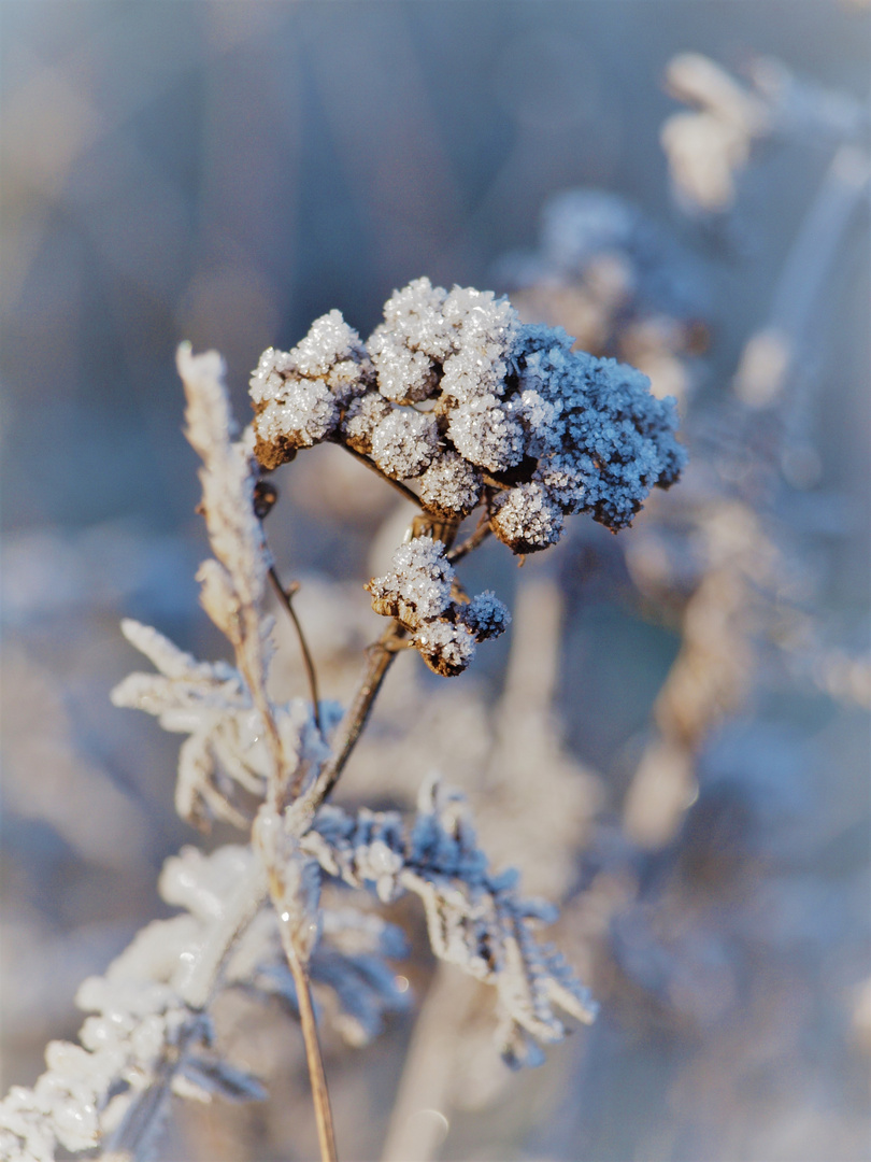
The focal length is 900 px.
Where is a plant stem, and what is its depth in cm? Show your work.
Position in the image: (358, 711)
Opposite edges: (311, 813), (397, 623)
Span in the image = sqrt((397 - 311)^2 + (813 - 623)^2) = 209 px
Actual span: about 2.0 cm
Depth = focal length * actual span / span in the image = 900 * 2.0 / 209 = 8.6 cm
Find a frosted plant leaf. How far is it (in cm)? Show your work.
Position in the image: (460, 908)
Opposite edges: (323, 808), (588, 1021)
Span in the image = sqrt((588 - 323)^2 + (1021 - 808)^2) = 340 px
Actual span: about 3.5 cm
Depth = focal length * actual span / span in the image = 900 * 3.5 / 340 = 9.3 cm
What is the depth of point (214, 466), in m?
0.068
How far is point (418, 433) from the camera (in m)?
0.072
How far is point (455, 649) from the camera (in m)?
0.070
